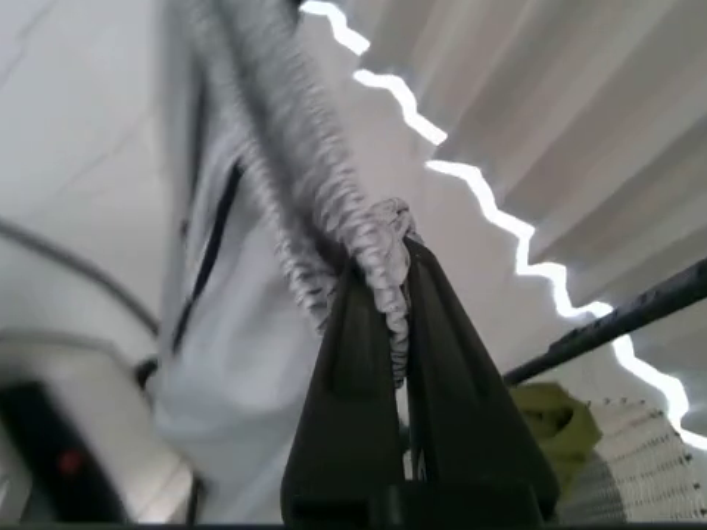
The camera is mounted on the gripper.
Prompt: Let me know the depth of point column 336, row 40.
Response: 1.65 metres

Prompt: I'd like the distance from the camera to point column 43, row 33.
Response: 1.31 metres

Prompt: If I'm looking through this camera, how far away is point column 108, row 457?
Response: 0.64 metres

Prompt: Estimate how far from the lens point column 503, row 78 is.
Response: 1.26 metres

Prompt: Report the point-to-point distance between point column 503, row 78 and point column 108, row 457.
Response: 1.22 metres

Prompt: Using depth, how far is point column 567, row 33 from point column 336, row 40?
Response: 0.82 metres

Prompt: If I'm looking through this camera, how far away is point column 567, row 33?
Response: 1.10 metres

